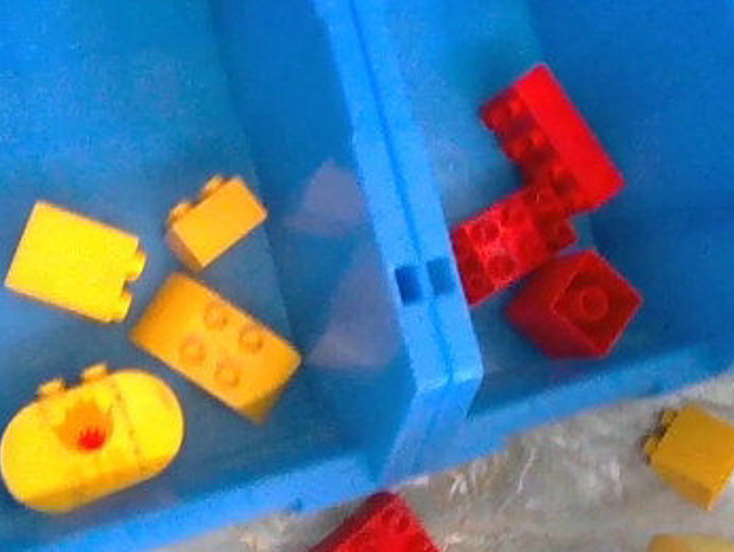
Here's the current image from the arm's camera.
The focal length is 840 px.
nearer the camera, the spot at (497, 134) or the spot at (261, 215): The spot at (261, 215)
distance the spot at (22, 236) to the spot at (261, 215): 0.09 metres
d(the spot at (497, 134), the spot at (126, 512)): 0.23 metres
